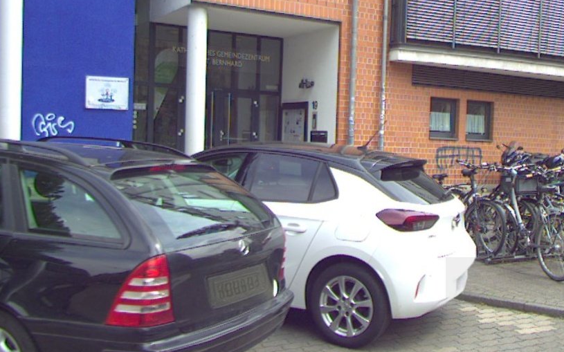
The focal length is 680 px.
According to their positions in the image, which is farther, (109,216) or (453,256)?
(453,256)

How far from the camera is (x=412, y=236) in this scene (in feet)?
16.4

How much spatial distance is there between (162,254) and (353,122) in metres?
12.9

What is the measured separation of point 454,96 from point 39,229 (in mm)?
15235

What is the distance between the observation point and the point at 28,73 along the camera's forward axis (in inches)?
516

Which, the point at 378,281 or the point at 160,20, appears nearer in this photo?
the point at 378,281

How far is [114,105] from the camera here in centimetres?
1369

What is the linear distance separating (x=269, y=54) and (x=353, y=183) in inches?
548

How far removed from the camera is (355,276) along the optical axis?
4994mm

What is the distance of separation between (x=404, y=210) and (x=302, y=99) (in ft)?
42.5

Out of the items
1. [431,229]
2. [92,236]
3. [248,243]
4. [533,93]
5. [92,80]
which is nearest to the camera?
[92,236]

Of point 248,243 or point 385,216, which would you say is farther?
point 385,216

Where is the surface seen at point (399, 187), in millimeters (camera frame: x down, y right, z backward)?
(87, 891, -5102)

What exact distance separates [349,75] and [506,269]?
8879 mm

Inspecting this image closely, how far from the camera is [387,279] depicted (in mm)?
4904

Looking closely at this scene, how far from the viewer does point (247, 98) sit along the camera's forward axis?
20.0 m

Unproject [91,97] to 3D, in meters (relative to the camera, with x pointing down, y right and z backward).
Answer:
(-1.49, -3.72, -13.53)

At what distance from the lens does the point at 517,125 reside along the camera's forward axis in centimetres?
1872

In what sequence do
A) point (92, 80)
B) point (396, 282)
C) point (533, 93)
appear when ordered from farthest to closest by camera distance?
1. point (533, 93)
2. point (92, 80)
3. point (396, 282)

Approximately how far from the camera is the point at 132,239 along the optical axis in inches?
137

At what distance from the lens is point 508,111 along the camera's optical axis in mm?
18532

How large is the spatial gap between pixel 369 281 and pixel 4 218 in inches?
100

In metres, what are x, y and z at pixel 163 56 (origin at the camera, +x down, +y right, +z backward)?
(-2.81, -2.87, -16.76)
